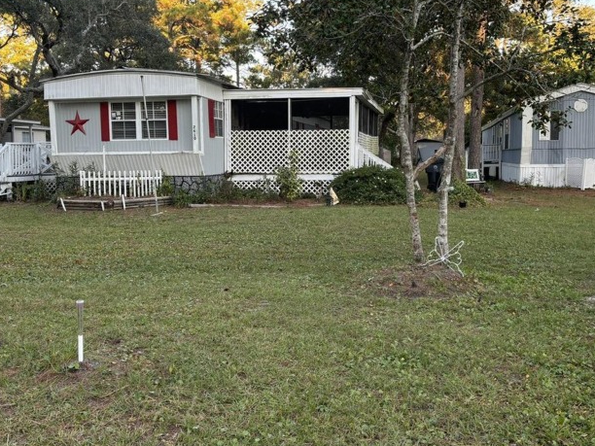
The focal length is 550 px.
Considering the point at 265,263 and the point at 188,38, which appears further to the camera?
the point at 188,38

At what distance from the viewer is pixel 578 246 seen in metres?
7.61

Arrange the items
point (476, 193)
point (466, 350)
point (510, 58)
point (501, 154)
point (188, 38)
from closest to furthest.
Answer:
point (466, 350) < point (510, 58) < point (476, 193) < point (501, 154) < point (188, 38)

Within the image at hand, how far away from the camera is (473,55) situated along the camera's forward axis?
21.0ft

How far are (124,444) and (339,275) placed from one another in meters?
3.57

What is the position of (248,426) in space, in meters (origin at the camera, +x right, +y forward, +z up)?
(-0.24, 2.79, -1.01)

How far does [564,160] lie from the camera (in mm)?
18763

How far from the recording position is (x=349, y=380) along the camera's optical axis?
129 inches

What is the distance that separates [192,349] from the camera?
3.77 meters

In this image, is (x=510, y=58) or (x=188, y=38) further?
(x=188, y=38)

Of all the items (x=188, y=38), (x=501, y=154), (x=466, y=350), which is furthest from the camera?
(x=188, y=38)

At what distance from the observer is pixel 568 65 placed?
220 inches

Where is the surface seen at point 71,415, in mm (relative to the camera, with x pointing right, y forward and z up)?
(-1163, 2929, -991)

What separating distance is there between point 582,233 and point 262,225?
5375mm

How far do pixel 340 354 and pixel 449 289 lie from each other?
1930 millimetres

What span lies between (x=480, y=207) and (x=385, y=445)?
10.9m

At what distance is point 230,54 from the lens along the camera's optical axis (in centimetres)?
3022

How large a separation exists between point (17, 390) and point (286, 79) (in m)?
35.0

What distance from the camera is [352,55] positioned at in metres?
6.43

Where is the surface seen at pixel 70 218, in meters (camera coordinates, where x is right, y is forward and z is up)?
(-4.54, 11.19, 0.11)

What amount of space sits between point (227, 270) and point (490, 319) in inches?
120

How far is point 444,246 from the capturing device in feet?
18.8

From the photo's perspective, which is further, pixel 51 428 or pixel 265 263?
pixel 265 263
